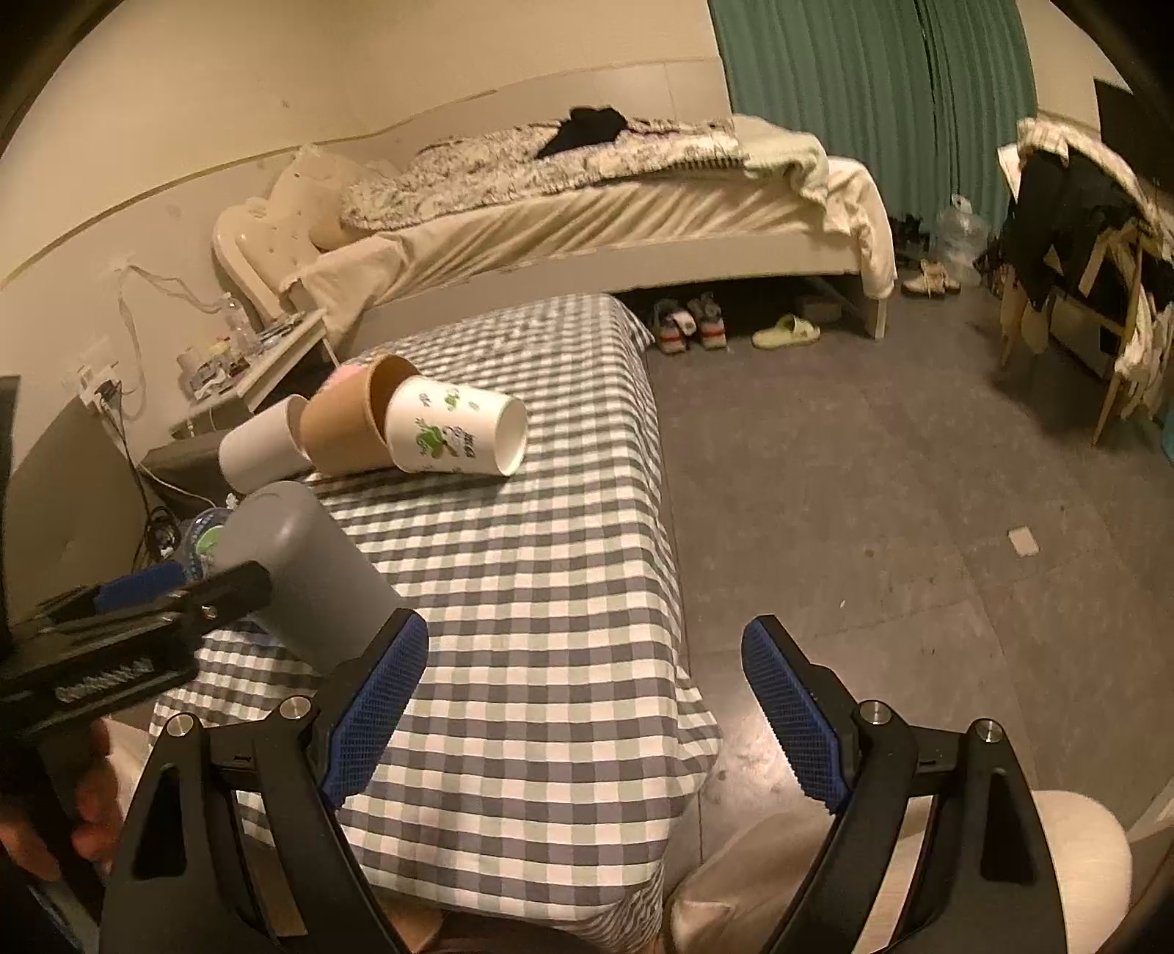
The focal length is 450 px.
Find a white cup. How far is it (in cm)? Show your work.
Pixel: (438, 425)
Opposite edges: (454, 471), (457, 385)
Apparent size = sqrt((457 - 454)**2 + (471 - 385)**2) = 86 px
Physical size ~ 5.8 cm
Distance = focal length * physical size / apparent size = 450 * 5.8 / 86 = 30.3 cm
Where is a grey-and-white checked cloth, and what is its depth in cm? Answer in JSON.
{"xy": [556, 737], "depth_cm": 17.9}
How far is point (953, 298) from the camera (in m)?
1.45
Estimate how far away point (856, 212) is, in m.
0.97
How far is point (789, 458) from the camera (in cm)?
97.3
